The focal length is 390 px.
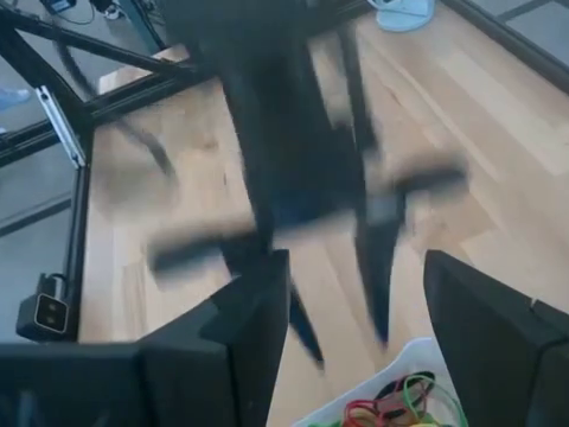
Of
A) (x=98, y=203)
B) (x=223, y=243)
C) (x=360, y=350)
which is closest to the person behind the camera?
(x=223, y=243)

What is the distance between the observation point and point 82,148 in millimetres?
732

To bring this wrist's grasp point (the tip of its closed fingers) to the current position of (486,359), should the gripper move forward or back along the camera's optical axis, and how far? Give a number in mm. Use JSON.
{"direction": "back", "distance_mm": 37}

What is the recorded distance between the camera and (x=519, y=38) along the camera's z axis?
0.548m

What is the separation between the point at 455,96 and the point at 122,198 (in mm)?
536

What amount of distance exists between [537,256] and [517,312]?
0.380 metres

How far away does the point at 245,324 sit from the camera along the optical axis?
0.070m

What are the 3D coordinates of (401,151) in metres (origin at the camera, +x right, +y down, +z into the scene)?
(0.160, -0.085, 0.511)

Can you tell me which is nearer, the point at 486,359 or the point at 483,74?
the point at 486,359

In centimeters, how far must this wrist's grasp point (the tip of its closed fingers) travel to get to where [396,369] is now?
24.9

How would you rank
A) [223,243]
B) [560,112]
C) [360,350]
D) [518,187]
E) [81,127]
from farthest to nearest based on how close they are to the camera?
[81,127] → [560,112] → [518,187] → [360,350] → [223,243]

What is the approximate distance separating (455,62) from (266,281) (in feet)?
2.046

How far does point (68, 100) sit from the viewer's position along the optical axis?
29.07 inches

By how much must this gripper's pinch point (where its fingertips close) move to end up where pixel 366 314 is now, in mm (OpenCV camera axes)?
(67, 89, 287)

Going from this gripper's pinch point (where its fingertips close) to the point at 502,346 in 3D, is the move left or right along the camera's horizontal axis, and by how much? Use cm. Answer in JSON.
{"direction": "right", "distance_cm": 1.9}

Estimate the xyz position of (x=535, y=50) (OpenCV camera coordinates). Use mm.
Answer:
(368, -240, 526)

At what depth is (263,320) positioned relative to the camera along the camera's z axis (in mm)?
82

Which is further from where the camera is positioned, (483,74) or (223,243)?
(483,74)

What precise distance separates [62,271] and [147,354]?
2.013 ft

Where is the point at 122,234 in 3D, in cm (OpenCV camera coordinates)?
(-23.4, 3.0, 57.8)

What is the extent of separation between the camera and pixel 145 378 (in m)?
0.039

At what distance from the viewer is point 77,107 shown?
757 mm

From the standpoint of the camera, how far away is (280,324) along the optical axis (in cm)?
9.9

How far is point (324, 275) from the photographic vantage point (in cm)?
43.7

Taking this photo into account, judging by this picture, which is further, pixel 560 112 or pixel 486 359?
pixel 560 112

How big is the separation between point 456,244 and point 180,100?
22.59 inches
